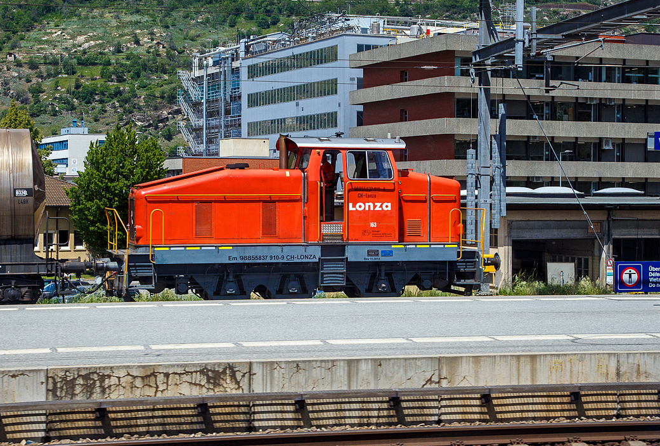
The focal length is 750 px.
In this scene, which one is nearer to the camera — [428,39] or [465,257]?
[465,257]

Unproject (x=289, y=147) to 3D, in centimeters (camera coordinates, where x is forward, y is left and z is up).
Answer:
(1973, 107, 199)

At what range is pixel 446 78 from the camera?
4965 cm

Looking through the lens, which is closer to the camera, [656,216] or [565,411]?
[565,411]

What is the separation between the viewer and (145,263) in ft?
58.8

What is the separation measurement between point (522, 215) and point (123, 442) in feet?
106

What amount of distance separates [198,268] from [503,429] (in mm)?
10474

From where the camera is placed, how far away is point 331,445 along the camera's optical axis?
8.90 m

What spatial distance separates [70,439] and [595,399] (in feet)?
22.8

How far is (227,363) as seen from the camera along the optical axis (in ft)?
33.5

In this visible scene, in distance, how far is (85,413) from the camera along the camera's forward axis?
30.4 feet

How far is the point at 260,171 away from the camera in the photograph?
18835mm

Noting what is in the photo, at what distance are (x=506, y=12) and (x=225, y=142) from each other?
26549mm

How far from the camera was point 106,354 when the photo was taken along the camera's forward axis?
11.3m

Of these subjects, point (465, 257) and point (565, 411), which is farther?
point (465, 257)

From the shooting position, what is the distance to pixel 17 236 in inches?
684

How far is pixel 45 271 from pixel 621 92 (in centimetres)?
4533

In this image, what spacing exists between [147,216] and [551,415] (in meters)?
11.1

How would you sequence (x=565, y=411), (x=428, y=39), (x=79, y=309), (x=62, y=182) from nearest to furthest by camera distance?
1. (x=565, y=411)
2. (x=79, y=309)
3. (x=428, y=39)
4. (x=62, y=182)

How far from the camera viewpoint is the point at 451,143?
5029 cm

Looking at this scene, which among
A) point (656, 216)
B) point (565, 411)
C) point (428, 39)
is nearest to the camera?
point (565, 411)

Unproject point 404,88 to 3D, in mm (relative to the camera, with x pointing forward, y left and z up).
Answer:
(53522, -5291, 9545)

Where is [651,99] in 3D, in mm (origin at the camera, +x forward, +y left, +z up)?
(54645, -22802, 8768)
